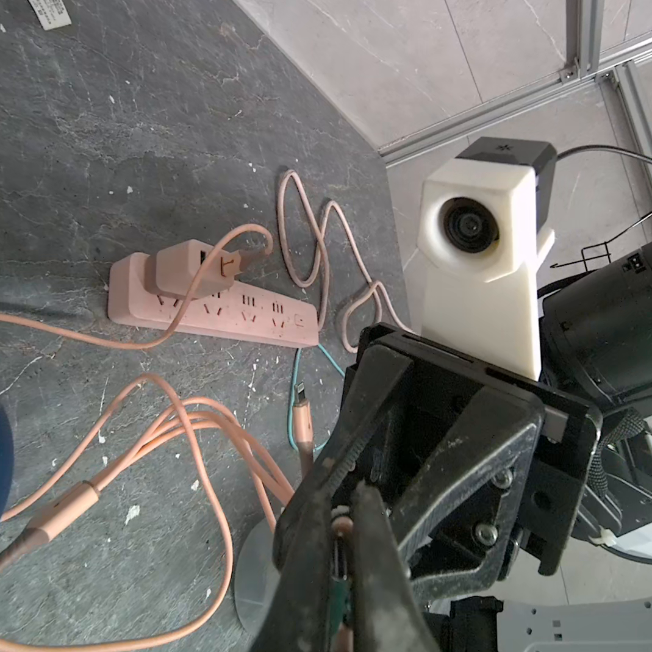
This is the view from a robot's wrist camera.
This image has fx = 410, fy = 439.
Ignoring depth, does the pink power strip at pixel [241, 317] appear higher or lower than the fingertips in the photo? Higher.
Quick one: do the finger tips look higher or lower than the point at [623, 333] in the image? Lower.
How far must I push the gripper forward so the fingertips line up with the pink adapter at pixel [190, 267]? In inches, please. 6.9 inches.
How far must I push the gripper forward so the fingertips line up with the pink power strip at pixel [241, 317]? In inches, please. 9.6 inches.
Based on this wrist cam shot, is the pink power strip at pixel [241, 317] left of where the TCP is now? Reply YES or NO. YES.
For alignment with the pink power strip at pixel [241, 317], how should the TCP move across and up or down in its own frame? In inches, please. Left by 3.5 inches, then down by 3.7 inches.
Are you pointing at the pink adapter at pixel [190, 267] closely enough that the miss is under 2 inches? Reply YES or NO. NO.
